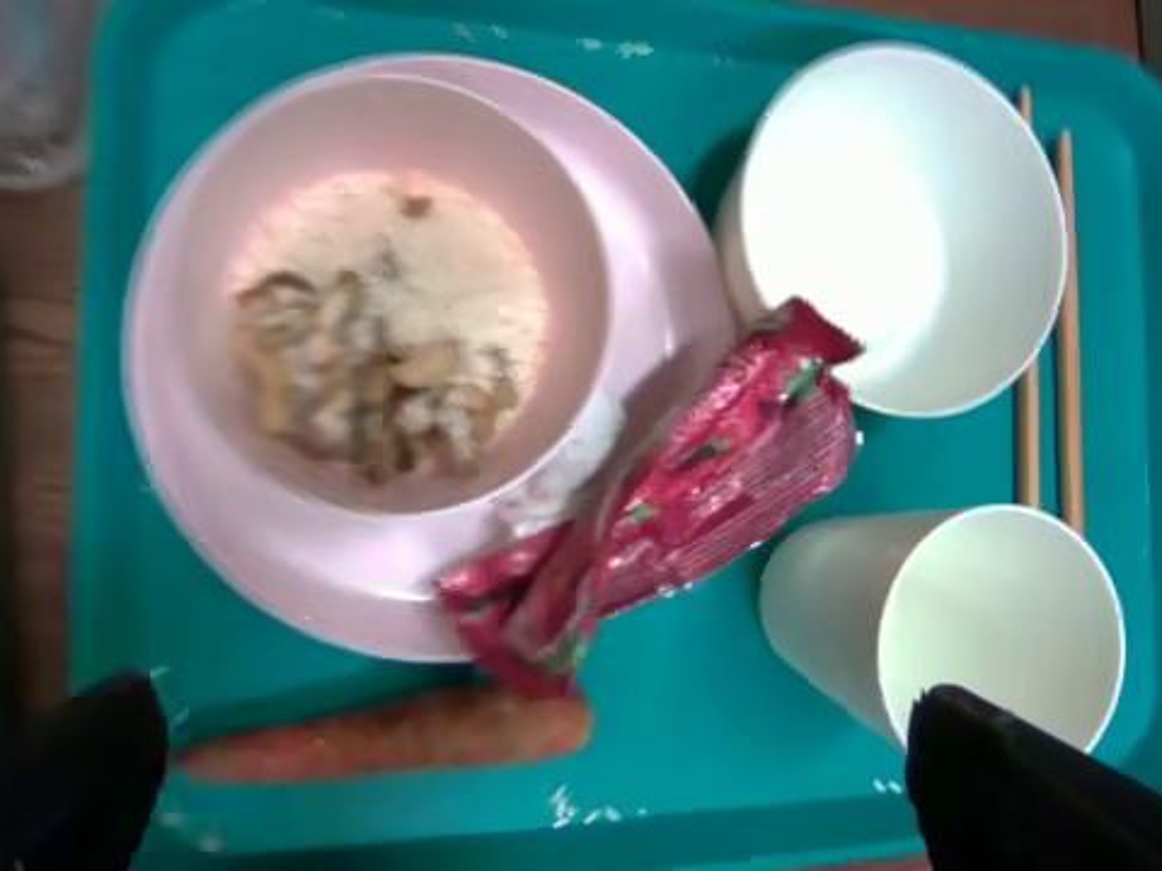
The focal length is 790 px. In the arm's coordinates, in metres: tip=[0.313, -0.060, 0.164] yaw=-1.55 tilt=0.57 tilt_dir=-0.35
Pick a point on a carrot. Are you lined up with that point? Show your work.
Carrot: at (466, 727)
Spot straight below the gripper: (425, 579)
Error right in the image ~ 0.012 m
Error up in the image ~ -0.042 m
Image right, in the arm's axes = (cos(yaw), sin(yaw)) = (cos(-1.55), sin(-1.55)) = (0.021, -1.000)
Image up, in the arm's axes = (-sin(yaw), cos(yaw)) = (1.000, 0.021)
Move = error right * image right + error up * image up = 0.012 * (0.021, -1.000) + (-0.042) * (1.000, 0.021) = (-0.042, -0.013) m
Target = tip + move = (0.313, -0.060) + (-0.042, -0.013) = (0.271, -0.073) m
Length of the move = sqrt((-0.042)**2 + (-0.013)**2) = 0.044 m
Lined up (within 0.02 m)? 0.044 >= 0.02, so no
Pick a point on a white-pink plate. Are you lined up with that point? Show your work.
White-pink plate: at (335, 569)
Spot straight below the gripper: (425, 579)
Error right in the image ~ -0.027 m
Error up in the image ~ 0.004 m
Image right, in the arm's axes = (cos(yaw), sin(yaw)) = (cos(-1.55), sin(-1.55)) = (0.021, -1.000)
Image up, in the arm's axes = (-sin(yaw), cos(yaw)) = (1.000, 0.021)
Move = error right * image right + error up * image up = -0.027 * (0.021, -1.000) + 0.004 * (1.000, 0.021) = (0.003, 0.027) m
Target = tip + move = (0.313, -0.060) + (0.003, 0.027) = (0.316, -0.033) m
Length of the move = sqrt(0.003**2 + 0.027**2) = 0.027 m
Lined up (within 0.02 m)? 0.027 >= 0.02, so no
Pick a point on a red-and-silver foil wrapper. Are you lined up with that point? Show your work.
Red-and-silver foil wrapper: at (749, 458)
Spot straight below the gripper: (425, 579)
Error right in the image ~ 0.081 m
Error up in the image ~ 0.037 m
Image right, in the arm's axes = (cos(yaw), sin(yaw)) = (cos(-1.55), sin(-1.55)) = (0.021, -1.000)
Image up, in the arm's axes = (-sin(yaw), cos(yaw)) = (1.000, 0.021)
Move = error right * image right + error up * image up = 0.081 * (0.021, -1.000) + 0.037 * (1.000, 0.021) = (0.039, -0.080) m
Target = tip + move = (0.313, -0.060) + (0.039, -0.080) = (0.352, -0.140) m
Length of the move = sqrt(0.039**2 + (-0.080)**2) = 0.089 m
Lined up (within 0.02 m)? 0.089 >= 0.02, so no
